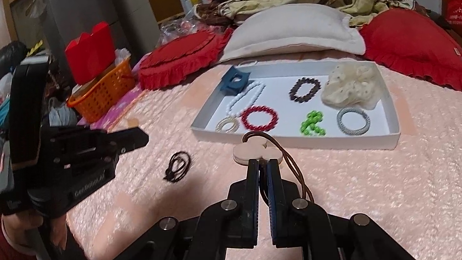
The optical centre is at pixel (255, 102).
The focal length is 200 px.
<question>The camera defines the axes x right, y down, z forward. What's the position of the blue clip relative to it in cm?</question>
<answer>-5.5, -6.1, 41.6</answer>
